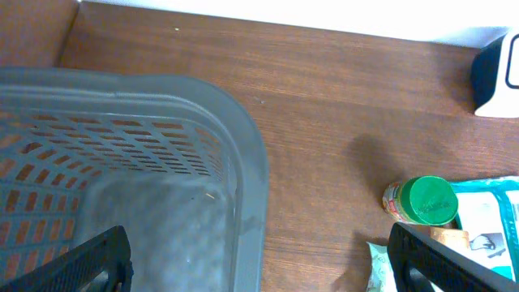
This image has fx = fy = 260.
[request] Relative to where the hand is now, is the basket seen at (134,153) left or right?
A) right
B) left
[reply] B
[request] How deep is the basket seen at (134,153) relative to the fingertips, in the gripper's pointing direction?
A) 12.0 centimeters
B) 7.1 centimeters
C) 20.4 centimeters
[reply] C
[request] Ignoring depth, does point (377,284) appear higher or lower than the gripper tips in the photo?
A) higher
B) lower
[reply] B
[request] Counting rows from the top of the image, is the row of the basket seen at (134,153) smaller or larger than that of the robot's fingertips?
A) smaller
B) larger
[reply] A
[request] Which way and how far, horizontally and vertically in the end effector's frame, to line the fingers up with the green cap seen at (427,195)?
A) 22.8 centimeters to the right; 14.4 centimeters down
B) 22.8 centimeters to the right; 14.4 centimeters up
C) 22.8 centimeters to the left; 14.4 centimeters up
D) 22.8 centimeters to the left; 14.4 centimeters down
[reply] A
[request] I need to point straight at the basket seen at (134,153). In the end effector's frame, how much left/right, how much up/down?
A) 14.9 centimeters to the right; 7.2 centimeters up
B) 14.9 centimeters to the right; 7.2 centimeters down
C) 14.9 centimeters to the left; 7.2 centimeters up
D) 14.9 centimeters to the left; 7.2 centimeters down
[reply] D
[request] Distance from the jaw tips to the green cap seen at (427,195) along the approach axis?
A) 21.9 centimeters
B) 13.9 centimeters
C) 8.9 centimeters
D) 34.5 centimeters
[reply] A
